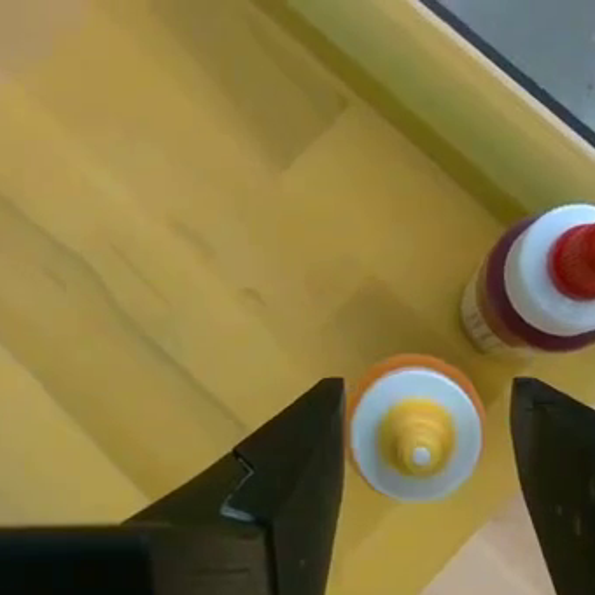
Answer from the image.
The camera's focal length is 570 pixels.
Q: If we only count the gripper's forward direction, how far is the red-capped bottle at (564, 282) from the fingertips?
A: 0.019 m
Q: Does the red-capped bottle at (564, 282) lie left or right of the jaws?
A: Right
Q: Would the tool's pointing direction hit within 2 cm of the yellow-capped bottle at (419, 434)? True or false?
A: True
